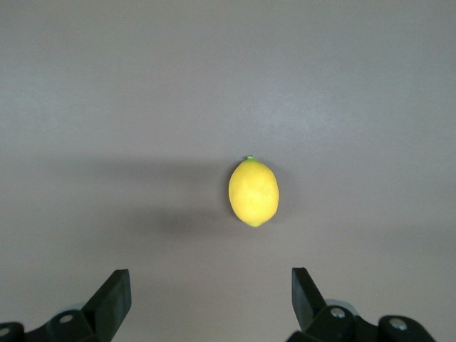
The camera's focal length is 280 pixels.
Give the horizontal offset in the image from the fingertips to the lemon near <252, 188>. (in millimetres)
right: 40
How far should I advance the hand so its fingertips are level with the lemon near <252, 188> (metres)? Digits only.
0.176
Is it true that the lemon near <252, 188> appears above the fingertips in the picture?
yes
